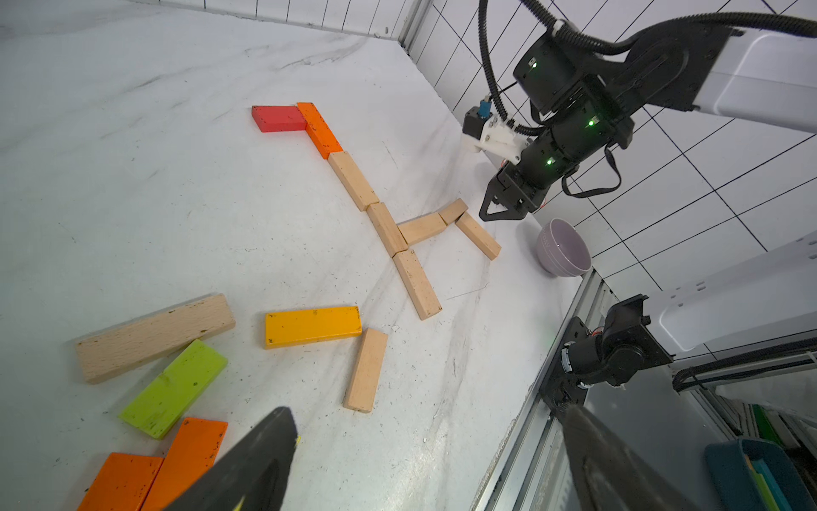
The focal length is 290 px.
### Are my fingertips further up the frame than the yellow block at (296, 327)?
no

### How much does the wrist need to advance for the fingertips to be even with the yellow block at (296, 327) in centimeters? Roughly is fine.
15

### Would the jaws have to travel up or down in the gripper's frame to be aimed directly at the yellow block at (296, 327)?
down

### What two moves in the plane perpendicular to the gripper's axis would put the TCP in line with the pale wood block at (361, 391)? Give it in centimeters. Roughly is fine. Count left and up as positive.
+6, -15

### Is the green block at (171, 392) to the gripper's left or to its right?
left

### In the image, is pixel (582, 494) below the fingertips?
yes

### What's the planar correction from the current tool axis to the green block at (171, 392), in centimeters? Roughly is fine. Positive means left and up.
+18, -9

